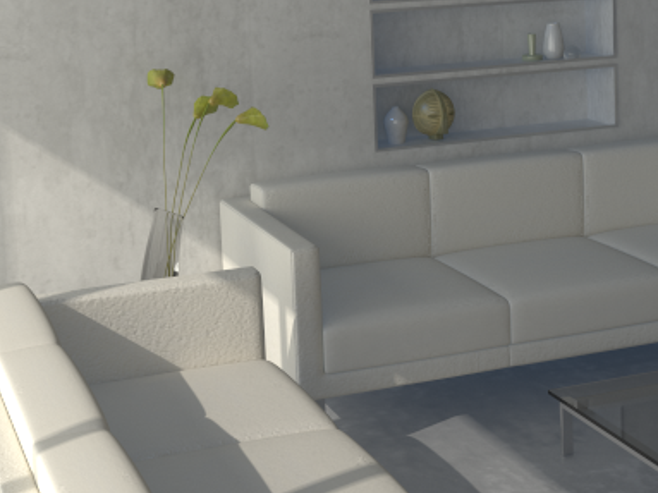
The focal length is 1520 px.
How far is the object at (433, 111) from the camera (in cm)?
533.9
